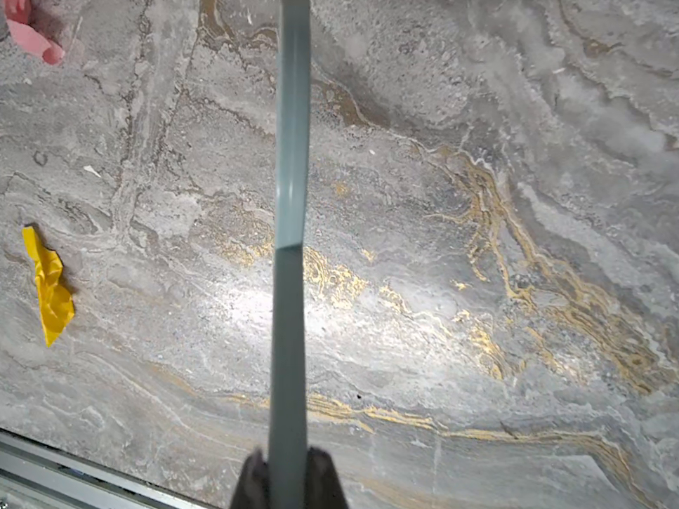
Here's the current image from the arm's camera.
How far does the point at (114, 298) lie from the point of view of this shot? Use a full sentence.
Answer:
The distance from the camera to the point at (114, 298) is 0.348 m.
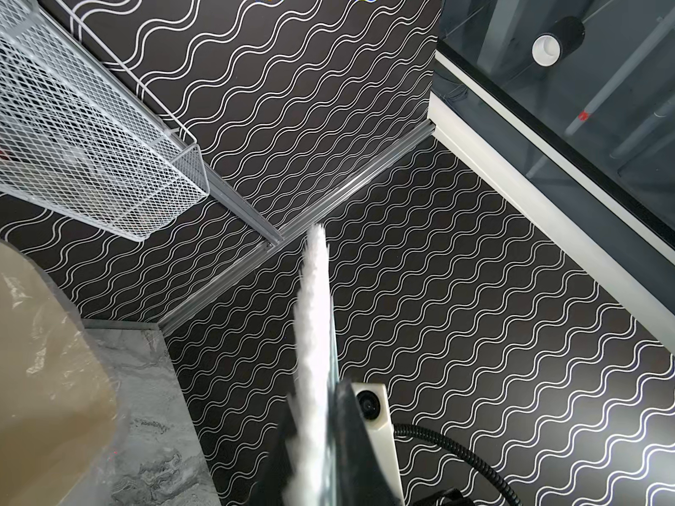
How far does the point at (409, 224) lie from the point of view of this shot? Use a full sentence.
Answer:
The distance from the camera to the point at (409, 224) is 0.776 m.
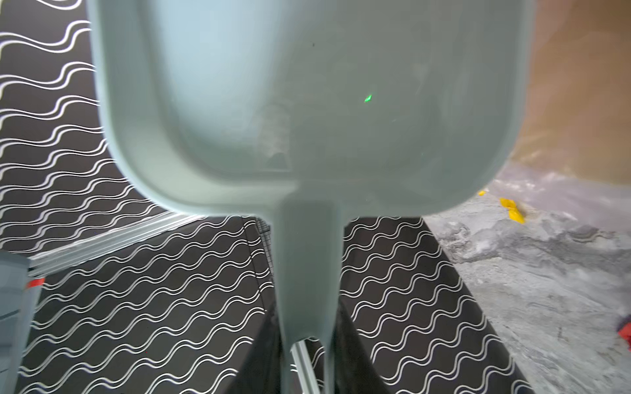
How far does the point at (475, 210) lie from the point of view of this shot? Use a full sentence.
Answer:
The distance from the camera to the point at (475, 210) is 0.408 m.
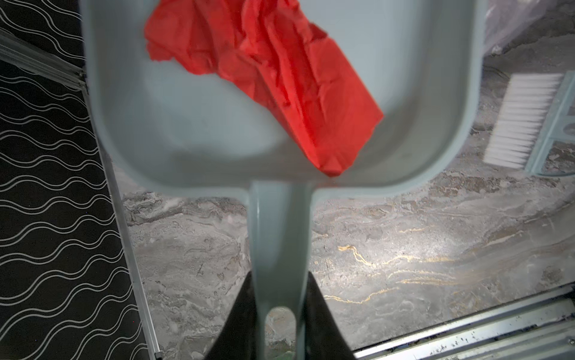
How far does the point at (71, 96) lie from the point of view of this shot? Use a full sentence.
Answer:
The distance from the camera to the point at (71, 96) is 0.489 m.
